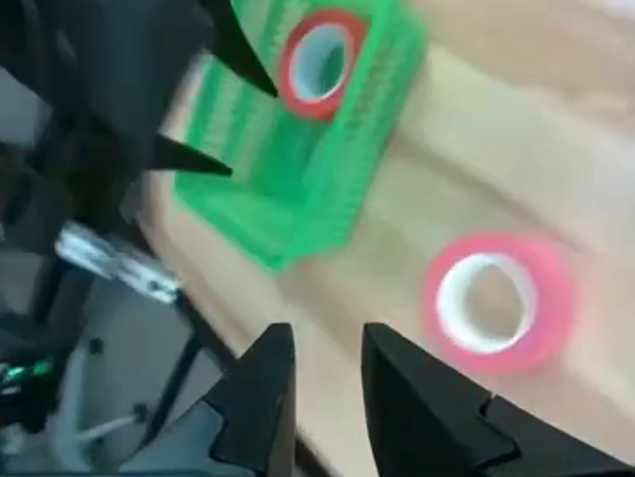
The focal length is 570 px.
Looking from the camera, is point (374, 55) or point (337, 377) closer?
point (374, 55)

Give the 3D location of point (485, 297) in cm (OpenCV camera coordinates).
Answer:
(8.1, 2.9, 28.1)

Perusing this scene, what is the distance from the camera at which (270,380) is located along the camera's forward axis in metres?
0.079

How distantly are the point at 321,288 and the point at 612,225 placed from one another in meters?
0.164

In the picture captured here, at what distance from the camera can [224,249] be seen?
16.24 inches

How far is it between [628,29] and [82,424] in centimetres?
245.5

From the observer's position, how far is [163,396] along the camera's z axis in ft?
6.544

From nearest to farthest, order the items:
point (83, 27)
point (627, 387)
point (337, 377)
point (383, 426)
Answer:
point (383, 426) < point (83, 27) < point (627, 387) < point (337, 377)

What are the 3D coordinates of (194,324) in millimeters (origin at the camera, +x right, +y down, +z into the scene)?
(-95, 66, 433)

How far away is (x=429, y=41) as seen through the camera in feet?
1.008

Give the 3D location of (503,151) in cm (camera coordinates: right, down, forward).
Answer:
(8.8, -4.1, 27.8)

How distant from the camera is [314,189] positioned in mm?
288

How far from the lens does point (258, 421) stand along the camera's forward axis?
0.221ft

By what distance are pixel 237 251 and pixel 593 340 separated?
0.236 m

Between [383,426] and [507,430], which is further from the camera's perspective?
[383,426]

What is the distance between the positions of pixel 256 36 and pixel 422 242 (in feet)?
0.519

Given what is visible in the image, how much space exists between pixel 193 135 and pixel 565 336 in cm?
23.9

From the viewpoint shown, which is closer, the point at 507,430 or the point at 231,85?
the point at 507,430

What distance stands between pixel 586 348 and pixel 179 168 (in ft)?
0.659

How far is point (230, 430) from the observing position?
0.213ft

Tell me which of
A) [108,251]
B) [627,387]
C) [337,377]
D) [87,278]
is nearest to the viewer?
[627,387]

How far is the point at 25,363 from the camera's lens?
1.948 ft

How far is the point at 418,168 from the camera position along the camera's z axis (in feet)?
1.012
